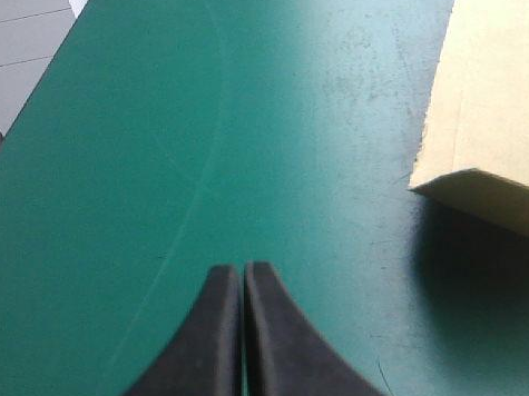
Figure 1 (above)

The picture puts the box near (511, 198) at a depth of 11.4 inches.
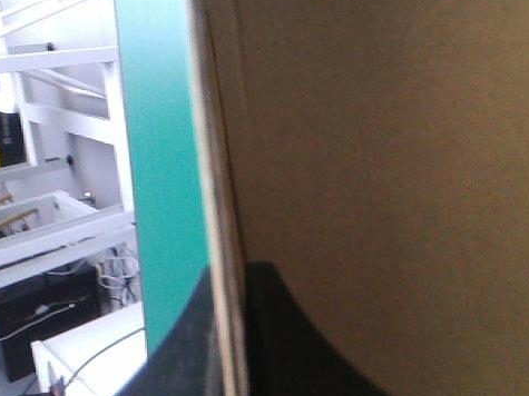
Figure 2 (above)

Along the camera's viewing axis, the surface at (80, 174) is 107.0 inches out.
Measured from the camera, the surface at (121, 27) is 7.4 inches away.
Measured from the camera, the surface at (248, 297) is 4.0 inches away.
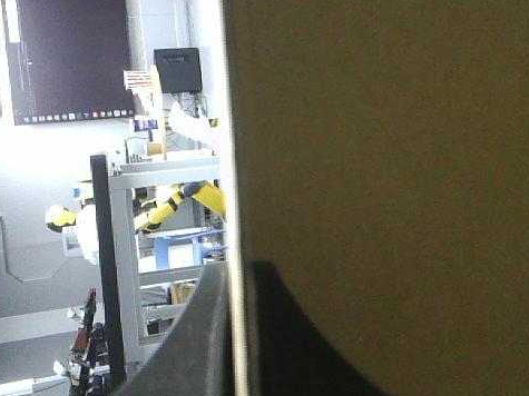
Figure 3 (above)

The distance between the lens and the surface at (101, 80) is 223.0 inches.
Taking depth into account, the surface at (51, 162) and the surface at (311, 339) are 240.3 inches apart.
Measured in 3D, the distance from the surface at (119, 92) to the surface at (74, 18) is 34.3 inches.
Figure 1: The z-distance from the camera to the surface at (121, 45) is 22.2 inches.
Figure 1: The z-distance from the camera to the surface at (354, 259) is 13.1 inches.
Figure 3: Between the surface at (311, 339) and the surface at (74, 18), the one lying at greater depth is the surface at (74, 18).
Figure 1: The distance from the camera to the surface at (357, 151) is 15.7 inches.
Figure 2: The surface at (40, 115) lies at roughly 112.9 inches from the camera.
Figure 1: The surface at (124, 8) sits 24.7 inches from the camera.
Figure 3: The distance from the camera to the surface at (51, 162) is 226.0 inches.
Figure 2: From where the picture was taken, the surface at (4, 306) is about 91.5 inches away.
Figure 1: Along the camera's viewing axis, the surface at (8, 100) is 65.7 inches out.
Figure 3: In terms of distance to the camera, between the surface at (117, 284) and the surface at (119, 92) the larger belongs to the surface at (119, 92).
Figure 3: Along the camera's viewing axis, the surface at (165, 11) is 223.8 inches out.
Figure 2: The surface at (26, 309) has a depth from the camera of 93.9 inches.
